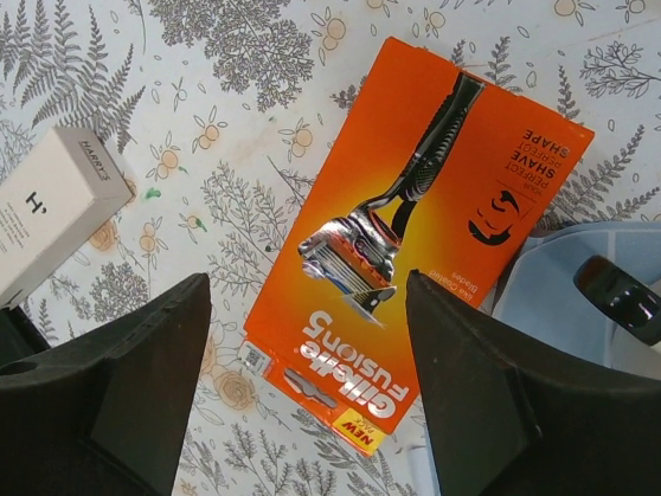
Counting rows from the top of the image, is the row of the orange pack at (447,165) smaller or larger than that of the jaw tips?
Smaller
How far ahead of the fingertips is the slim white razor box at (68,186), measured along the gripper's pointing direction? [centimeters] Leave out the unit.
12.2
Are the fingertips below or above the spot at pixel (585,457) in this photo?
Above
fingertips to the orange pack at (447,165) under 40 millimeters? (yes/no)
No
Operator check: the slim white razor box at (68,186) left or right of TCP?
left
